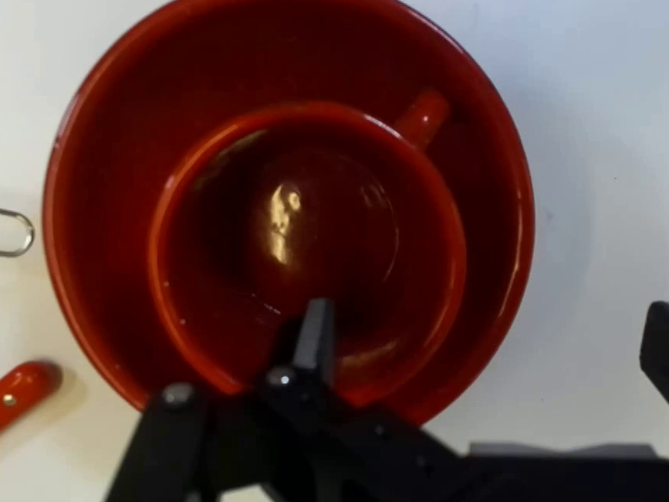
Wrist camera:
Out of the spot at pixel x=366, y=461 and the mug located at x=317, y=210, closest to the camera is the spot at pixel x=366, y=461.
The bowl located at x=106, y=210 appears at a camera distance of 21.0 centimetres.
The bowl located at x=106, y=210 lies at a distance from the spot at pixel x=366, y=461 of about 15.7 centimetres.
